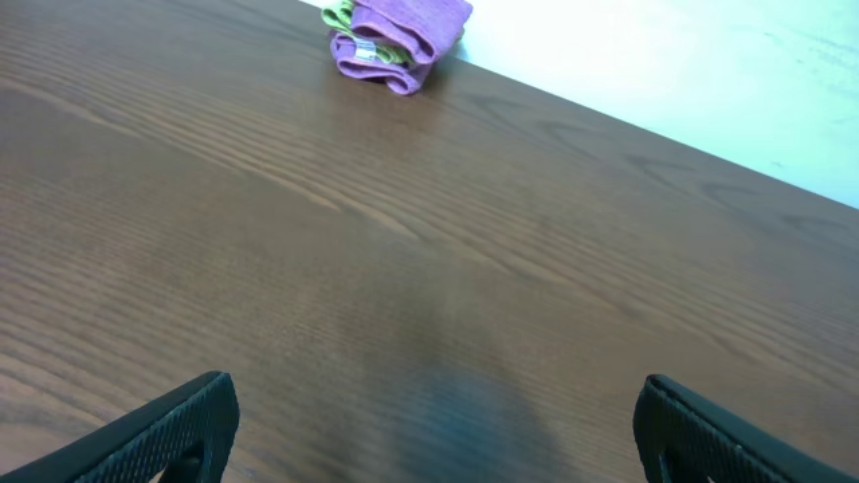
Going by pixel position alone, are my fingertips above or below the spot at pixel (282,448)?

The fingertips appear above the spot at pixel (282,448) in the picture.

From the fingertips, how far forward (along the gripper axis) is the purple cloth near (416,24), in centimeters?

About 39.0 centimeters, forward only.

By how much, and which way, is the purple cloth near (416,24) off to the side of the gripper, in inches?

That's 0.6 inches to the left.

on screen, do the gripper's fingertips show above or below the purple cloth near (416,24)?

The gripper's fingertips appear below the purple cloth near (416,24) in the frame.

